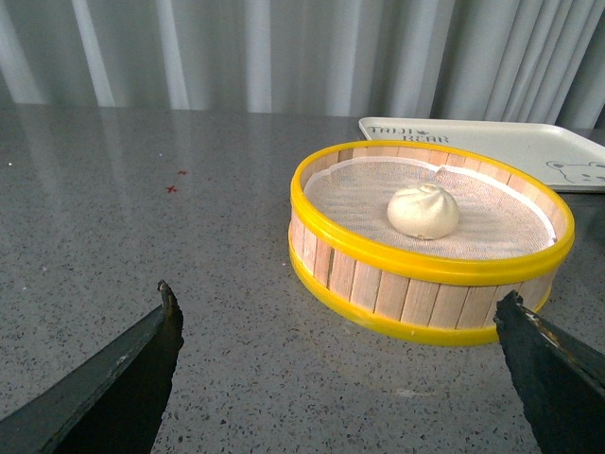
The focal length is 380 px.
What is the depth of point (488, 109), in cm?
72.7
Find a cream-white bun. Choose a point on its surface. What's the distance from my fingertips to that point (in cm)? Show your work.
Where the fingertips would meet: pixel (335, 312), depth ≈ 10.2 cm
Cream-white bun: pixel (423, 212), depth ≈ 30.2 cm
Ahead = object depth - fingertip depth = 30.2 - 10.2 = 20.0 cm
Right of the fingertips ≈ 8.8 cm
Down from the fingertips ≈ -3.8 cm
Total distance = √(ahead² + right² + down²) = √(20.0² + 8.8² + (-3.8)²) = 22.2 cm
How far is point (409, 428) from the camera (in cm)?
20.0
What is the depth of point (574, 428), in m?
0.076
